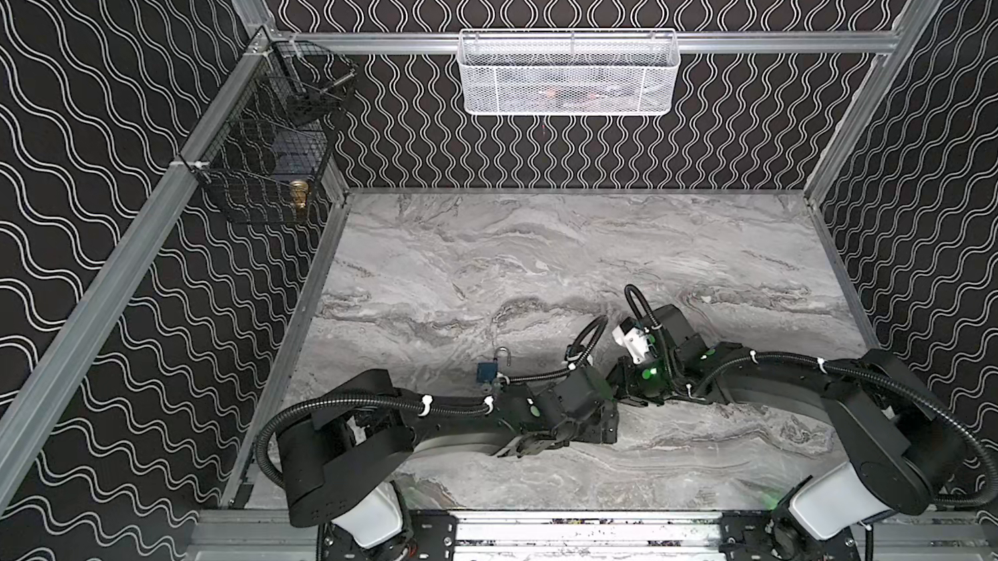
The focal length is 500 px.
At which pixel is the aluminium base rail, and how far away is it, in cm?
(484, 545), 76.8 cm
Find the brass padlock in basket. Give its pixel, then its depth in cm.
(299, 187), 82.6 cm
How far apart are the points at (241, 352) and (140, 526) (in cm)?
28.5
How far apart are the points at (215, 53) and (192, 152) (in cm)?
20.1
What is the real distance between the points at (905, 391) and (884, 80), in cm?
79.4
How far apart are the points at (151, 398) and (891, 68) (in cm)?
135.9
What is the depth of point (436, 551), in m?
0.75
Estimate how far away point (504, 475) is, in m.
0.82
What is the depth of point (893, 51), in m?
0.94
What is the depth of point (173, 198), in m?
0.68
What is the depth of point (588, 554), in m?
0.75
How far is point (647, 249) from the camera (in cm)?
111.7
